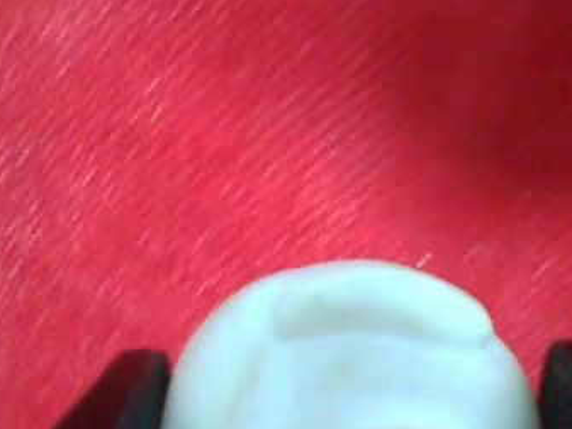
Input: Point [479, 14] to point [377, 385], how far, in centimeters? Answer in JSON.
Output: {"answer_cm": 9.6}
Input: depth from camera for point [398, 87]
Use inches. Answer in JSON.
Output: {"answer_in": 7.4}
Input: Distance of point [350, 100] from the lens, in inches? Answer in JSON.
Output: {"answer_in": 7.4}
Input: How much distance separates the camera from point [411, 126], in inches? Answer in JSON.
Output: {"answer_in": 7.5}
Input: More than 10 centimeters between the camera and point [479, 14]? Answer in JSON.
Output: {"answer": true}
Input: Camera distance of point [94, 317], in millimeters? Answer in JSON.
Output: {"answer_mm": 205}
